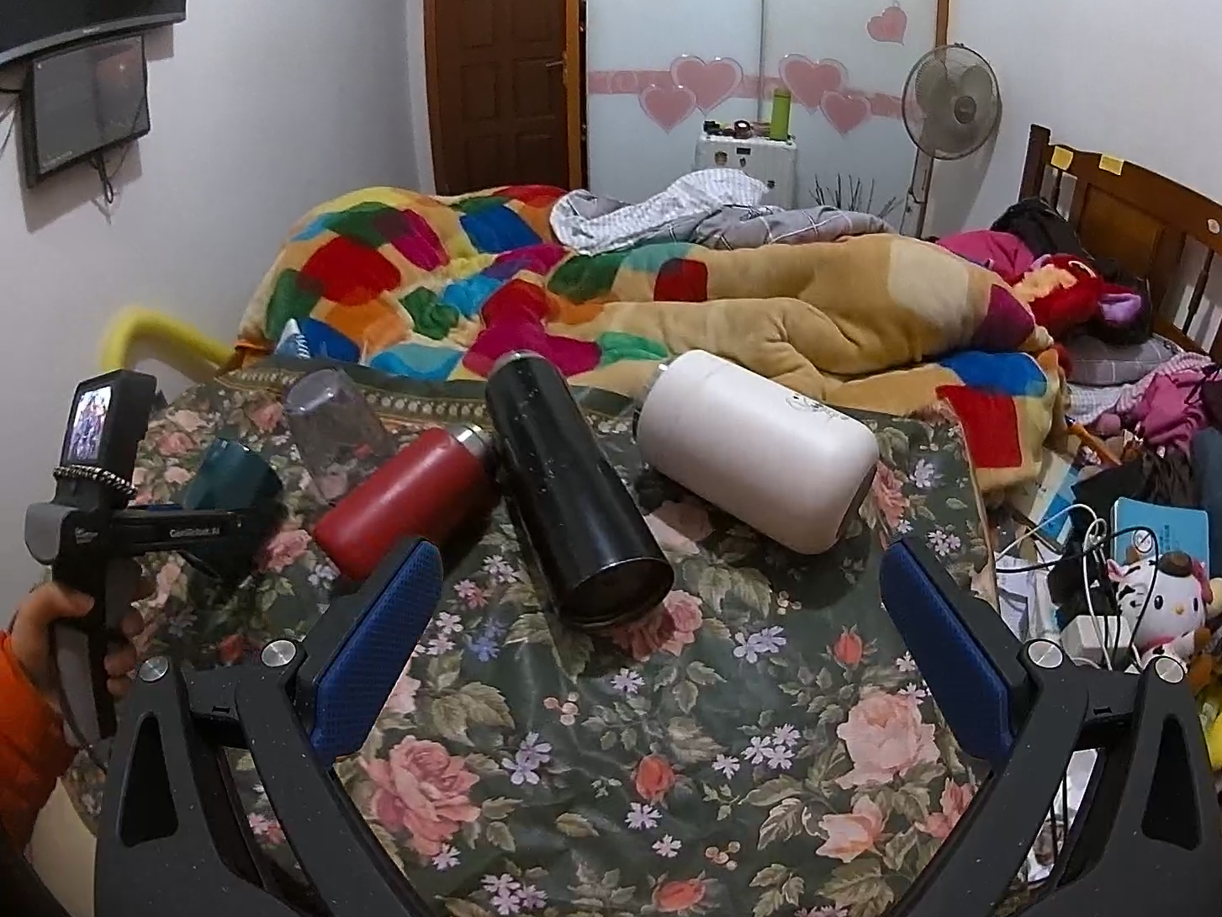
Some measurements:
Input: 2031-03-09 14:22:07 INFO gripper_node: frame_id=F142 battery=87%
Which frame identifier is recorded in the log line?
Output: The recorded frame identifier is F142.
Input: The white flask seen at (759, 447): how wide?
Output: 0.078 metres.
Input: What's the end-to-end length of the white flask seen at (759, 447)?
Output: 0.136 metres.
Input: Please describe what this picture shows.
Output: The picture shows a bedroom in which several bottles and cups lie or stand on a floral-patterned tablecloth before a bed with a colourful patchwork blanket, with gripper jaws in the foreground and a hand holding a device at the left.
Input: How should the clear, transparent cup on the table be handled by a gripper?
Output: It should be gripped gently around its sides with light, even pressure so that it is neither crushed nor dropped.
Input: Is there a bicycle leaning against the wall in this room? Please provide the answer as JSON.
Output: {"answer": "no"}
